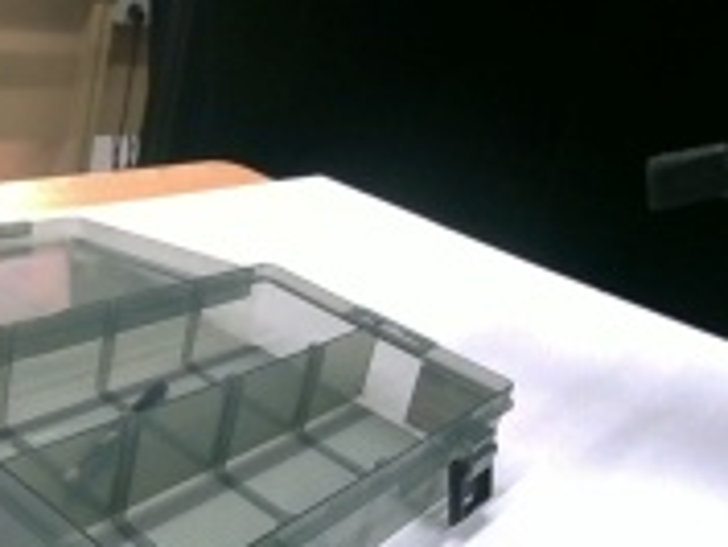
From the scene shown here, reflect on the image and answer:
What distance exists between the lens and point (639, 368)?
515 millimetres

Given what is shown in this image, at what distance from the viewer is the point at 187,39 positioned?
1379 mm

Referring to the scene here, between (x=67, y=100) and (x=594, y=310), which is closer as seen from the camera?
(x=594, y=310)

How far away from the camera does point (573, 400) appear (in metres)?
0.452

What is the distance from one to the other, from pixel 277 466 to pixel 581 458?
0.479 feet

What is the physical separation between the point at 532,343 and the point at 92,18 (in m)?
1.580

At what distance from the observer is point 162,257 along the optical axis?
476mm

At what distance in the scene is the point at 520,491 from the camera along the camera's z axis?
360 millimetres

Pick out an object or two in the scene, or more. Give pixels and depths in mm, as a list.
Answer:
- box (215, 462): 314 mm

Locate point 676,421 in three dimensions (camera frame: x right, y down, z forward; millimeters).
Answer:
(154, 74, 460)

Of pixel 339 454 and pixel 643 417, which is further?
pixel 643 417

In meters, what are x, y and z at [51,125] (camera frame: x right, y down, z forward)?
(-0.669, -0.317, 1.846)

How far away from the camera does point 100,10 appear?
1828 mm

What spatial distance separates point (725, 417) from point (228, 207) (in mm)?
328

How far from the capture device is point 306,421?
361 millimetres

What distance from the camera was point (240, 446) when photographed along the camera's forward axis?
325 mm

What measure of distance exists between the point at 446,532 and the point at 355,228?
1.086ft

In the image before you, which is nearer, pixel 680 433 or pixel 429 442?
pixel 429 442
